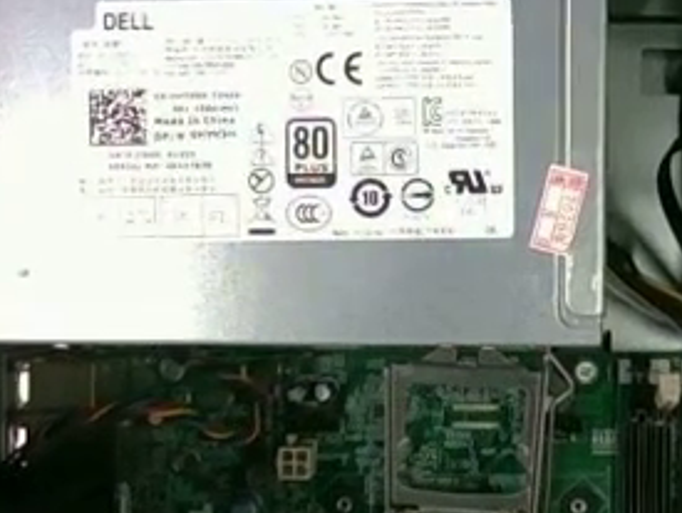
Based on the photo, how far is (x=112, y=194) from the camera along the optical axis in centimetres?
17.9

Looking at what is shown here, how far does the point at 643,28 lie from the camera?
31.6cm

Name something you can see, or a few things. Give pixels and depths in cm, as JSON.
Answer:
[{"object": "open socket", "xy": [462, 444], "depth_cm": 30.9}]

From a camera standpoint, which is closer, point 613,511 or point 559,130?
point 559,130

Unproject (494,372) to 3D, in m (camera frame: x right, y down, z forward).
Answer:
(0.049, 0.037, 0.309)

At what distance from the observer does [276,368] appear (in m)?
0.317

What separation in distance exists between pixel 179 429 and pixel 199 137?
164 millimetres

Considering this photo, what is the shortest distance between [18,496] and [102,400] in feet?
0.251

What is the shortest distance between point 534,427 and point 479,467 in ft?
0.071

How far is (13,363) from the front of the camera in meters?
0.295

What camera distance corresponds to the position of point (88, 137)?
0.591 feet

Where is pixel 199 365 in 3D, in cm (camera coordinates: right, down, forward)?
(-4.4, 3.5, 32.0)

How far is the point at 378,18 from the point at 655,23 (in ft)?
0.565

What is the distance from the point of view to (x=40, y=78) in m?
0.182

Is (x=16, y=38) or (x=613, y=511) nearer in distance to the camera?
(x=16, y=38)

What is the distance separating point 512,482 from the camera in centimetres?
30.6

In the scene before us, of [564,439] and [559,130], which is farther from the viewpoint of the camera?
[564,439]

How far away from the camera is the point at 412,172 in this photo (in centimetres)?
17.3
